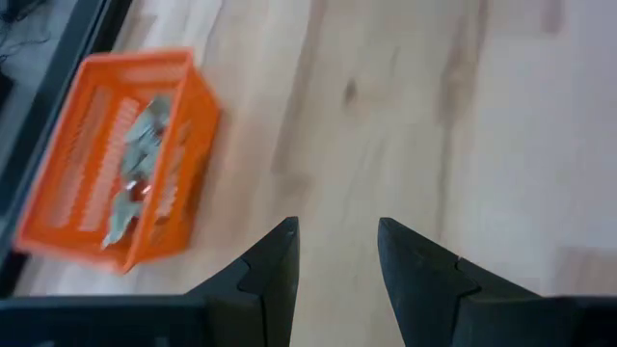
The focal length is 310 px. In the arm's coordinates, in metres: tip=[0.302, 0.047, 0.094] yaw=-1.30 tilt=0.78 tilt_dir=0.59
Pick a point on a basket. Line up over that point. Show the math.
Basket: at (116, 164)
Where the gripper would land: (373, 260)
Gap right in the image ~ -0.213 m
Gap up in the image ~ 0.086 m
Image right, in the arm's axes = (cos(yaw), sin(yaw)) = (cos(-1.30), sin(-1.30)) = (0.267, -0.964)
Image up, in the arm's axes = (-sin(yaw), cos(yaw)) = (0.964, 0.267)
Move = gap right * image right + gap up * image up = -0.213 * (0.267, -0.964) + 0.086 * (0.964, 0.267) = (0.026, 0.228) m
New position = tip + move = (0.302, 0.047) + (0.026, 0.228) = (0.328, 0.275) m
Distance to move = sqrt(0.026**2 + 0.228**2) = 0.229 m
Lined up before the move (within 0.02 m)? 0.229 >= 0.02, so no
